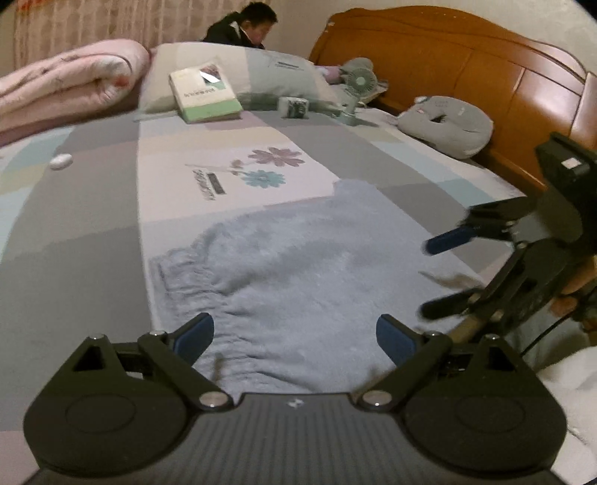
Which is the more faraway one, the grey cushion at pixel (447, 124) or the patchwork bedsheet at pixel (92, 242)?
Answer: the grey cushion
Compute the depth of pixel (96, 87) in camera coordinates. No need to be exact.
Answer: 62 centimeters
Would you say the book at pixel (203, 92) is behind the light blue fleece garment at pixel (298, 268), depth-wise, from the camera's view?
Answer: yep
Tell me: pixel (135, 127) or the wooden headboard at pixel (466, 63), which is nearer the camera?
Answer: pixel (135, 127)
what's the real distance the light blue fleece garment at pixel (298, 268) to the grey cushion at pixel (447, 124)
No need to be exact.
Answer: 91 centimeters
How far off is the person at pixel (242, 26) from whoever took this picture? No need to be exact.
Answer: 109 centimeters
